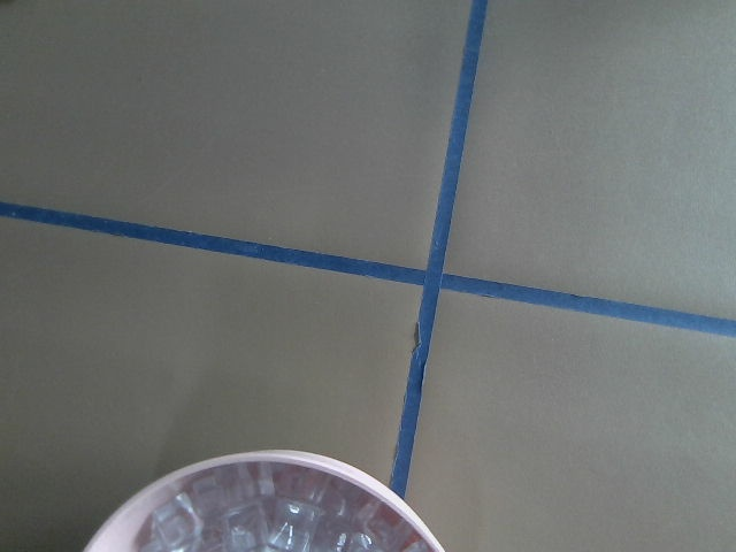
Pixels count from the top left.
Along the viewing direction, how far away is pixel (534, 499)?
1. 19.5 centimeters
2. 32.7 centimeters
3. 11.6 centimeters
2
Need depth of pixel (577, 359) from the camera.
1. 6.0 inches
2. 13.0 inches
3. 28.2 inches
2
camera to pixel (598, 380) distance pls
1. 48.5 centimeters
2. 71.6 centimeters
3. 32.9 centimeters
3
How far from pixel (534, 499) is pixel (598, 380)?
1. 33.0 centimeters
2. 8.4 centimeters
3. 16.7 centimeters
2
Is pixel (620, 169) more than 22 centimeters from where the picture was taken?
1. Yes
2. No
1
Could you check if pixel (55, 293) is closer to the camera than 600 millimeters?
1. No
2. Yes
2
